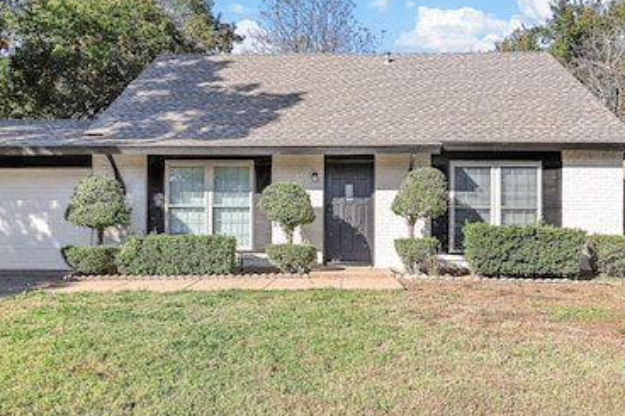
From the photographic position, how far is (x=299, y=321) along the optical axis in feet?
18.6

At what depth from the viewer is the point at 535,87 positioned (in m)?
12.8

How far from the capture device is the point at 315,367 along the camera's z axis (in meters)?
4.21

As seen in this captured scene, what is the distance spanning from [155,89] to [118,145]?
330 cm

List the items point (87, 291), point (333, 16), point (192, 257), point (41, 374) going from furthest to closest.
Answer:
point (333, 16), point (192, 257), point (87, 291), point (41, 374)

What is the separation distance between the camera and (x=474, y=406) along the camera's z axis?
354 cm

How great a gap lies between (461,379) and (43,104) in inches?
704

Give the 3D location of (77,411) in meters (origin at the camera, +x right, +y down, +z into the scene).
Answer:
(-1.46, 1.26, 3.33)

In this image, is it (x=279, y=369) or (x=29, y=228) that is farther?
(x=29, y=228)

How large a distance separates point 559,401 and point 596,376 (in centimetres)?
71

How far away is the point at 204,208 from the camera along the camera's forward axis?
11053mm

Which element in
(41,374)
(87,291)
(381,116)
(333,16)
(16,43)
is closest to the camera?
(41,374)

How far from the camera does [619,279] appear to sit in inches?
383

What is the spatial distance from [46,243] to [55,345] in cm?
730

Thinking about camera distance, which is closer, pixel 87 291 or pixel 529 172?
pixel 87 291

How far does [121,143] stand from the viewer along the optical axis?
34.7 ft

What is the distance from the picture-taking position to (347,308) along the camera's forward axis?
638 centimetres

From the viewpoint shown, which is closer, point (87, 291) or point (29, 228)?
point (87, 291)

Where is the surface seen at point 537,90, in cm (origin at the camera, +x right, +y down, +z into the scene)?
(507, -265, 1261)

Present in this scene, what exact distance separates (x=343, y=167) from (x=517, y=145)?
3.30 metres

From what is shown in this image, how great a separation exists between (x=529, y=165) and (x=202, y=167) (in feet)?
21.2

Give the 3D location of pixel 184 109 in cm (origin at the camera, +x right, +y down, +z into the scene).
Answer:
(-292, -223, 1227)

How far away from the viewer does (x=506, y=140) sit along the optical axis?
10601 mm
